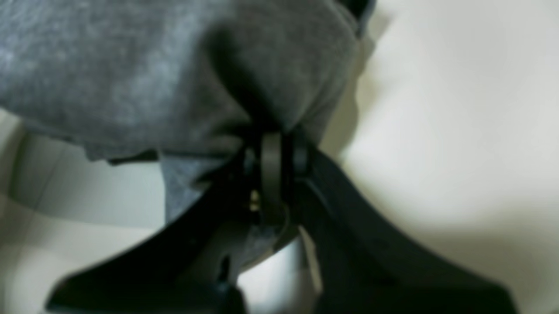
1. Distance, point (104, 220) to point (436, 228)? (in centimeters) Answer in JSON.
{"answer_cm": 20.1}
2. Can you tell me whether point (436, 228) or point (104, 220) is closer to the camera? Answer in JSON.
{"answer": "point (436, 228)"}
3. Please determine whether point (534, 240) is closer to the camera than point (35, 189). Answer in JSON.
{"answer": true}
